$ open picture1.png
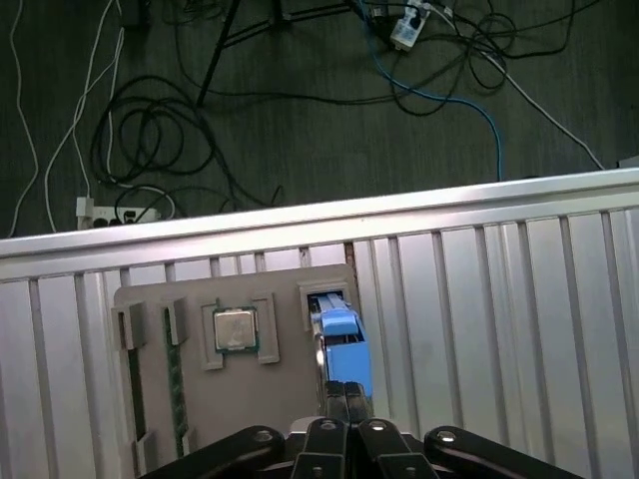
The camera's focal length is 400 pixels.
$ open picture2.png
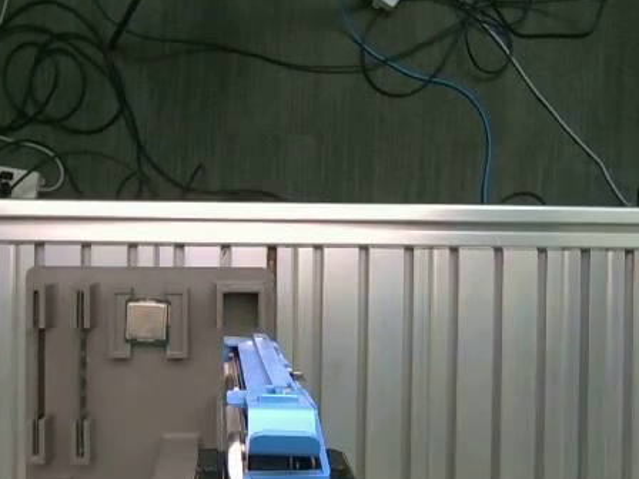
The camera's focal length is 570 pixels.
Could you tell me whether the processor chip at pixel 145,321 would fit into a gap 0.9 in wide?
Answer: nope
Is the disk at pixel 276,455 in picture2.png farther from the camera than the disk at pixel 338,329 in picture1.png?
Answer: nope
